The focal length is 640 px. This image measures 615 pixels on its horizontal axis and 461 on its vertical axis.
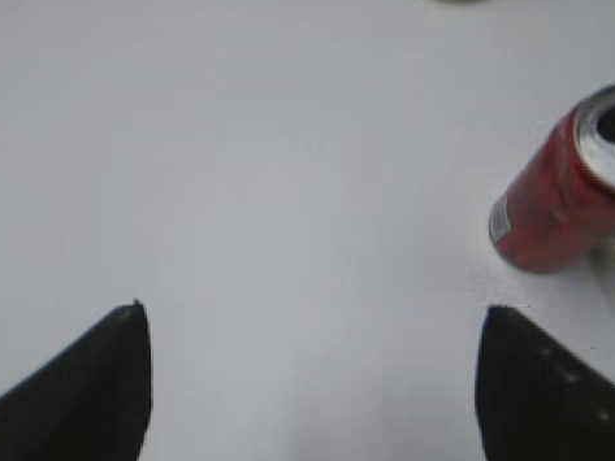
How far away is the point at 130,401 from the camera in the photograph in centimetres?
10.9

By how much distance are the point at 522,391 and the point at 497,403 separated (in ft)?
0.038

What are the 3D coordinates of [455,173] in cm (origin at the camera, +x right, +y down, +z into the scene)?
(9.1, -3.5, 39.4)

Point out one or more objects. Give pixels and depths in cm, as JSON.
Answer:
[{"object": "cola", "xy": [566, 195], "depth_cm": 27.3}]

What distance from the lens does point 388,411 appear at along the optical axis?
1.157 ft

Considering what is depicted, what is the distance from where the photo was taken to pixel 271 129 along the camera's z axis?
0.409 metres

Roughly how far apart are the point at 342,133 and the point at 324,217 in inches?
2.30

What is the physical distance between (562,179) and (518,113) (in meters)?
0.146

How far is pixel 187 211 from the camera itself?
39.4 cm

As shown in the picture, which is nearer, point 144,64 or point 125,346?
point 125,346

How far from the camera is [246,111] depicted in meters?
0.414

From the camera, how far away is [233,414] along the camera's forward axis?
0.356m

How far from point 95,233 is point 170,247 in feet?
0.158

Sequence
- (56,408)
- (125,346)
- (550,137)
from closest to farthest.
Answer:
(56,408)
(125,346)
(550,137)

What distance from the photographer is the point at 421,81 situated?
416mm

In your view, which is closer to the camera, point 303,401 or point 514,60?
point 303,401

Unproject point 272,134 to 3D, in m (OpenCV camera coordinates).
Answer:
(-0.023, -0.062, 0.408)

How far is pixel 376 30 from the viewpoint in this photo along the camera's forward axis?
430 mm
